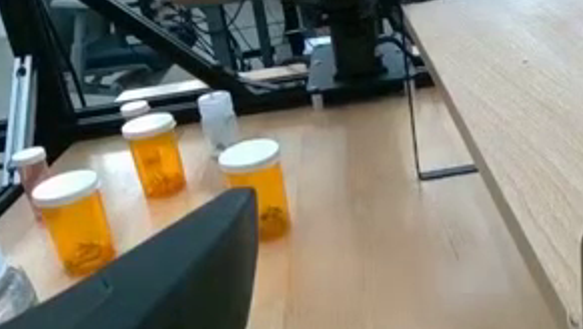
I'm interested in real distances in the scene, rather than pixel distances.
Query: Judging from the image, how far is point [25, 41] from point [351, 215]?
Result: approx. 461 mm
Query: At what distance from the camera does point [25, 41] appear?
Result: approx. 764 mm
Query: Tell me the depth offset from point [485, 147] to point [347, 97].
Result: approx. 523 mm
Query: I want to know how far point [337, 281] is from the camera.
Result: approx. 433 mm
